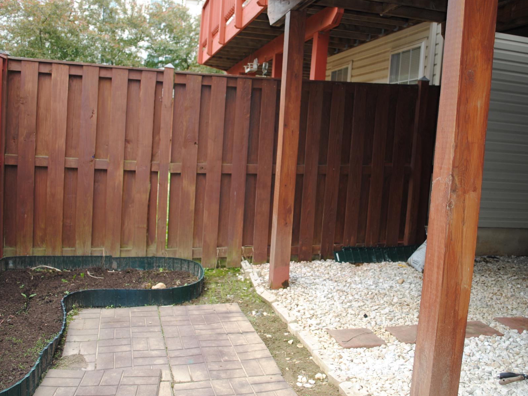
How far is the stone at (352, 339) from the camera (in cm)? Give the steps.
Opposite edges: (327, 330), (384, 343)
True size ≈ 37.9 cm
Size in pixels = √((384 - 327)² + (343 - 330)²) = 58 px
Focal length ≈ 510 px
Distance = focal length × true size / size in pixels = 510 × 37.9 / 58 = 333.3 cm
